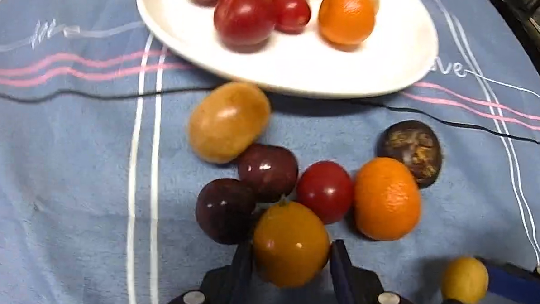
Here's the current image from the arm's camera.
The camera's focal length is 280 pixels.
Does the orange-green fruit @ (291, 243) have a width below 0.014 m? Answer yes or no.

no

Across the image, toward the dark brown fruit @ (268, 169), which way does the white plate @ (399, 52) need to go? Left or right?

left

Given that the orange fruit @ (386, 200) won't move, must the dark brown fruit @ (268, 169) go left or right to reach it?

right

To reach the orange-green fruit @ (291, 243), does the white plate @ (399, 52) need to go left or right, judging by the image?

left

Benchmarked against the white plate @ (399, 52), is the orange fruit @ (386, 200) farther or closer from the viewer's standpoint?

closer

